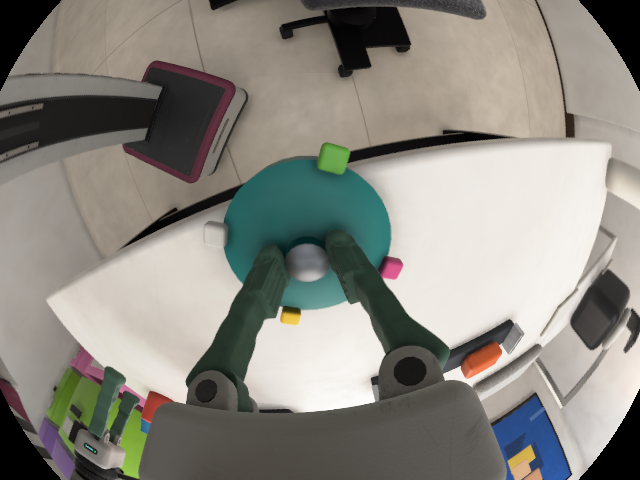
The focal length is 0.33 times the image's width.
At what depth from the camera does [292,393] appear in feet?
1.039

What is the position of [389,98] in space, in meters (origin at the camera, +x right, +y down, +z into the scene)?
(0.301, -0.614, 0.747)

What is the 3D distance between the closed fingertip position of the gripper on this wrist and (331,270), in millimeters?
21

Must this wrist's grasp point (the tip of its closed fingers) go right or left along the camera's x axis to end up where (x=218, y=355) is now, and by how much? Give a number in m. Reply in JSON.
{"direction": "left", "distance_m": 0.031}

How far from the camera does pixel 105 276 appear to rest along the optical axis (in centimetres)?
17.8

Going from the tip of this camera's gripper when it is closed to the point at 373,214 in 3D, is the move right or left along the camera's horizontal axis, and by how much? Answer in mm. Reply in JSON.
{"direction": "right", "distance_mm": 42}

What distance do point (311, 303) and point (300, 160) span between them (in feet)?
0.346

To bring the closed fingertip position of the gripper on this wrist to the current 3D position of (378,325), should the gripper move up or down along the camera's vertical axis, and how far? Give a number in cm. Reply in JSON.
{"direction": "down", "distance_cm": 2.0}

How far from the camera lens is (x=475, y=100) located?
0.723 metres

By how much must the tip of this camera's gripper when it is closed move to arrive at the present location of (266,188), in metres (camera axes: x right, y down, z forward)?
(-0.023, -0.042, -0.016)

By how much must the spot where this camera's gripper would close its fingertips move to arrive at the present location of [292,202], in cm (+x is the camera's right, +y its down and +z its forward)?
(-0.8, -3.3, -1.3)

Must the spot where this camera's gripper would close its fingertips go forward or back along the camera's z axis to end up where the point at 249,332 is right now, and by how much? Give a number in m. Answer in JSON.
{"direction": "back", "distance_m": 0.048}

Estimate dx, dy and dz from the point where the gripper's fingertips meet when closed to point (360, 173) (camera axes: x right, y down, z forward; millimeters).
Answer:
(38, -60, 14)

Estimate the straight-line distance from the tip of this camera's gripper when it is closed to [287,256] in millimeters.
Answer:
15

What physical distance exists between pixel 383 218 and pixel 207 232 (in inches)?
4.53

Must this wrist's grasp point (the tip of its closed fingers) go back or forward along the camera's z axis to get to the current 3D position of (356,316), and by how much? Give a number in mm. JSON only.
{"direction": "forward", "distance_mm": 83}

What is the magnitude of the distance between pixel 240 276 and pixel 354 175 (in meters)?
0.108

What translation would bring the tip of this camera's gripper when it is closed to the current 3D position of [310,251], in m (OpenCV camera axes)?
(0.003, -0.005, -0.012)

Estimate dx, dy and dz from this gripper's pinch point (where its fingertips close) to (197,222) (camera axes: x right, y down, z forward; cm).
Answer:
(-9.6, -2.6, 2.5)

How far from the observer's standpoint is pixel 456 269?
199 millimetres
